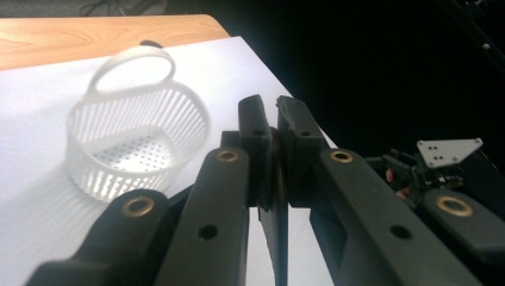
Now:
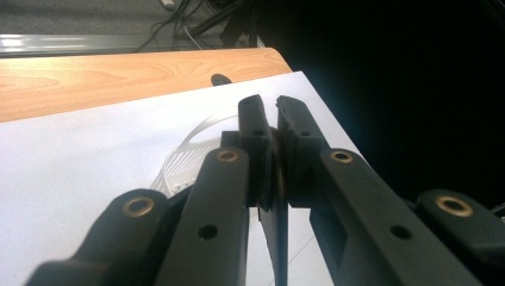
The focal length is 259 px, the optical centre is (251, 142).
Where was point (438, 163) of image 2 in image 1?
[383, 120]
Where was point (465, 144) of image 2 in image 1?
[403, 100]
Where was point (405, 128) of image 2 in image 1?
[351, 91]
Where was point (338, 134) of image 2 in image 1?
[282, 94]
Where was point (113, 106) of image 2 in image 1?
[15, 71]
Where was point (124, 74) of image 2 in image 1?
[29, 40]
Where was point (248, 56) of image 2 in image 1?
[181, 23]
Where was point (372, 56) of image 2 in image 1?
[313, 24]
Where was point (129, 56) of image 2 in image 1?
[34, 21]
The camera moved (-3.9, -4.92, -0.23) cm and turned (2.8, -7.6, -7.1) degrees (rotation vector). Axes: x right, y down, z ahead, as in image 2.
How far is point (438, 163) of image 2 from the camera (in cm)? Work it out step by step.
Match in image 1: (383, 120)
Lens distortion: small
With the camera's turn undone = (383, 120) rotated by (-2.8, 7.6, 7.1) degrees = (430, 151)
Disparity in y = 151 − 163 = -12 px
Pixels from centre = 151 − 142 = 9 px
Depth = (focal length × move down − pixels from centre × move ahead) / disparity = (259 × (-4.92) − 9 × (-0.23)) / (-12) = (-1274.28 − (-2.07)) / (-12) = -1272.21 / (-12) = 106.0 cm
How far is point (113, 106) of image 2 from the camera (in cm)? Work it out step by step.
Match in image 1: (15, 71)
Lens distortion: small
With the camera's turn undone = (15, 71) rotated by (-2.8, 7.6, 7.1) degrees = (82, 67)
Disparity in y = 67 − 106 = -39 px
Pixels from centre = 67 − 142 = -75 px
Depth = (focal length × move down − pixels from centre × move ahead) / disparity = (259 × (-4.92) − (-75) × (-0.23)) / (-39) = (-1274.28 − 17.25) / (-39) = -1291.53 / (-39) = 33.1 cm
